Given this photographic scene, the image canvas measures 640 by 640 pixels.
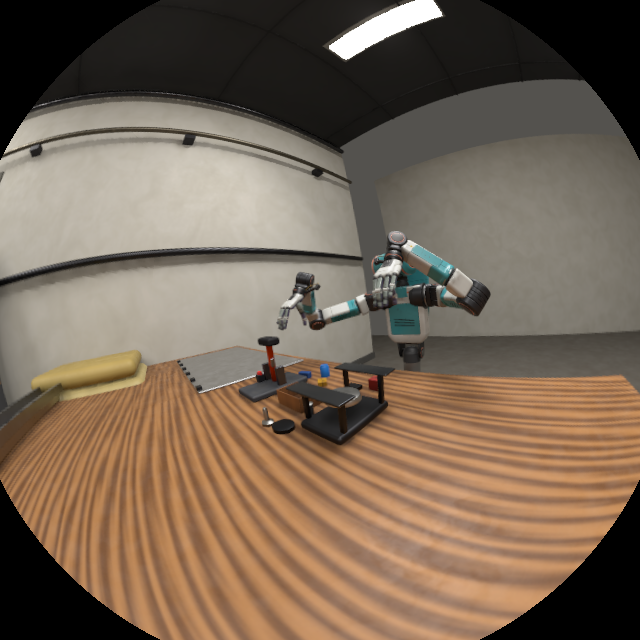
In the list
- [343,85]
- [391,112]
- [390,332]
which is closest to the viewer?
[390,332]

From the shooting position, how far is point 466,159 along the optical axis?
11.605 feet

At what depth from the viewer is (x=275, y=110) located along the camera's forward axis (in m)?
2.523

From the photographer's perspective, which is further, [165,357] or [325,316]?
[165,357]

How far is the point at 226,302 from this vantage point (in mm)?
2312

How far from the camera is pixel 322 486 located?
1.112 feet

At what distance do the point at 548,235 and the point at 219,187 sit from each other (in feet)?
21.150

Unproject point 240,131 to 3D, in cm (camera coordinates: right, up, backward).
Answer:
(-123.4, 292.6, -227.7)

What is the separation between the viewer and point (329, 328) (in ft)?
11.346

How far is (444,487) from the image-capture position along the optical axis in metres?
0.263

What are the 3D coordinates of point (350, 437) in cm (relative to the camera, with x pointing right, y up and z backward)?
(7.7, -29.8, -48.7)

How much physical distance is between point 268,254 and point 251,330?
40.26 inches

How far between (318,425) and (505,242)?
563.4 cm

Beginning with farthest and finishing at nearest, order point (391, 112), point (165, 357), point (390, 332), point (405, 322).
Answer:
1. point (391, 112)
2. point (165, 357)
3. point (390, 332)
4. point (405, 322)

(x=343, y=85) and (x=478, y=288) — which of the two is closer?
(x=478, y=288)

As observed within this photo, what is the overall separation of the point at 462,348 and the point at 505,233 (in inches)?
117.19

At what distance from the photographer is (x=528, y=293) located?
10.712ft

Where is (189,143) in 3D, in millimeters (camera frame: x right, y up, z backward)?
(-1696, 2294, -1760)

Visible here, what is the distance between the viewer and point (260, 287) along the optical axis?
8.620 feet

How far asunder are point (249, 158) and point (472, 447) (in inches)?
144.28

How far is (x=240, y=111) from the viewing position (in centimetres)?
212.7

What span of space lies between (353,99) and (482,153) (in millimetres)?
3614
